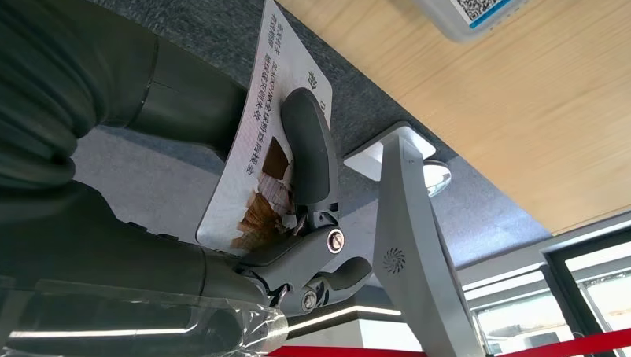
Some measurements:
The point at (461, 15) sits 13.5 cm from the camera.
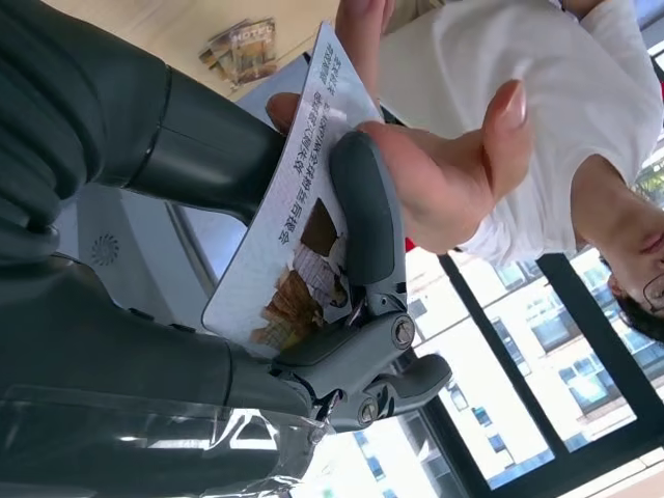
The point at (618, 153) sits 61.2 cm from the camera.
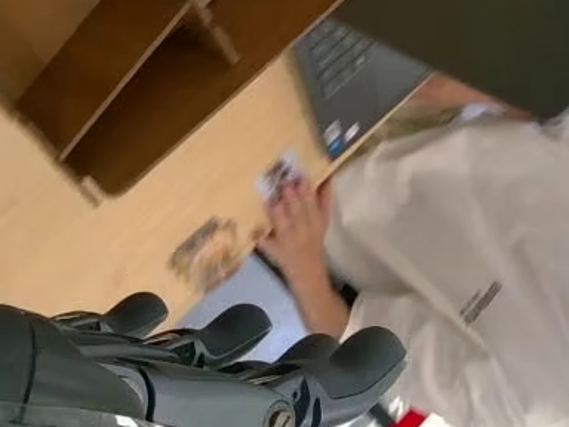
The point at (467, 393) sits 84.0 cm from the camera.
